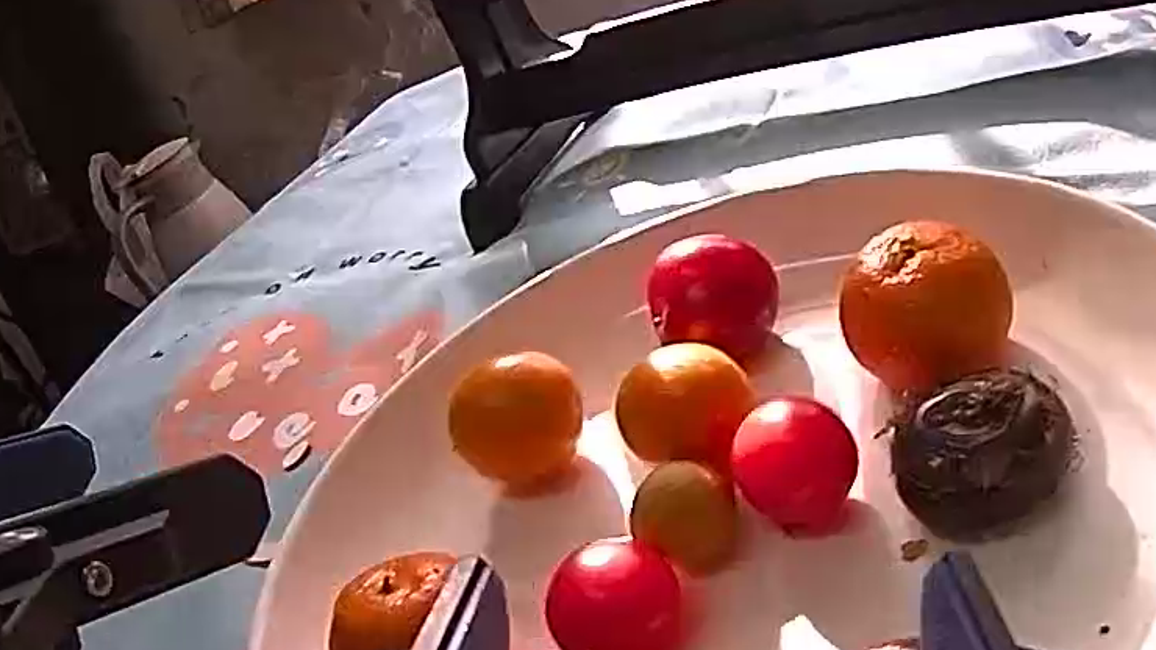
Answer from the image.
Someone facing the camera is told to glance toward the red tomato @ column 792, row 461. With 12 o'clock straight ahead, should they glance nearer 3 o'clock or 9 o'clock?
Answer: 9 o'clock
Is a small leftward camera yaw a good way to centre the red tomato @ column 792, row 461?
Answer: no
